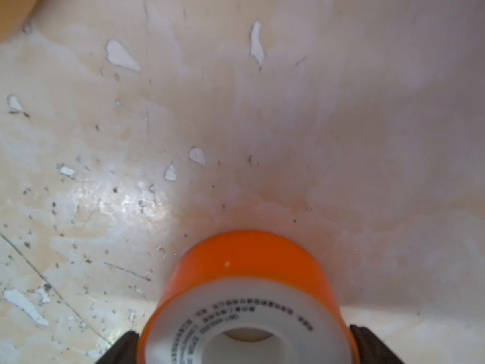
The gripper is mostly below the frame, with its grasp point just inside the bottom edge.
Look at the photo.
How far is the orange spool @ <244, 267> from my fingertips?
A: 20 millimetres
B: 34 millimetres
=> B
